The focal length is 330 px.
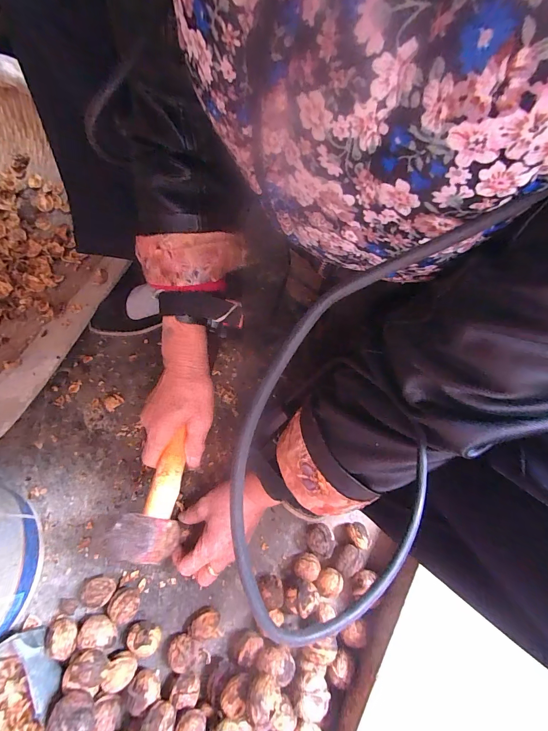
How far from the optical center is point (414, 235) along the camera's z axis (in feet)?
0.423

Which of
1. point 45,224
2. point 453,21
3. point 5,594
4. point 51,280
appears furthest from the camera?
point 45,224

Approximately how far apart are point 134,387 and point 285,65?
441 millimetres

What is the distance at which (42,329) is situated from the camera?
470mm

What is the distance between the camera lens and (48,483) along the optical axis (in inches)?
16.52

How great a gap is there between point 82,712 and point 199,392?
0.290 meters

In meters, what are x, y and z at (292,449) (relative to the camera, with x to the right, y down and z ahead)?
(0.016, 0.070, 0.279)

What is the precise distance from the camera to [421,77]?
8.3 cm

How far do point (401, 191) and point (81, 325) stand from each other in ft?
1.597

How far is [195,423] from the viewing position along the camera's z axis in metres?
0.329

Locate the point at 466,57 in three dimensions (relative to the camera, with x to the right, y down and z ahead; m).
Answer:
(0.043, -0.068, 0.074)

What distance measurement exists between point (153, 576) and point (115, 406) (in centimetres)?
21.7

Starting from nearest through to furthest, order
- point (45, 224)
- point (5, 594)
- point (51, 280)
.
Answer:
point (5, 594), point (51, 280), point (45, 224)

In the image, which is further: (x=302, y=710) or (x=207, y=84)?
(x=302, y=710)

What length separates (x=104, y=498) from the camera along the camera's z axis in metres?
0.412

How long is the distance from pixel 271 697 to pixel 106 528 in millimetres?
242

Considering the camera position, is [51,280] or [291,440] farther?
[51,280]

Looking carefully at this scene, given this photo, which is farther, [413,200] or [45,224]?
[45,224]

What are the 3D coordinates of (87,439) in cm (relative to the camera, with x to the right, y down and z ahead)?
(-24.8, 9.9, 44.3)

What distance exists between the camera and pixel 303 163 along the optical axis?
0.426 ft

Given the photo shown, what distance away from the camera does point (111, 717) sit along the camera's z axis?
308 mm

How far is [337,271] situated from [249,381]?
0.247 metres

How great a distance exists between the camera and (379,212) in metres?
0.128
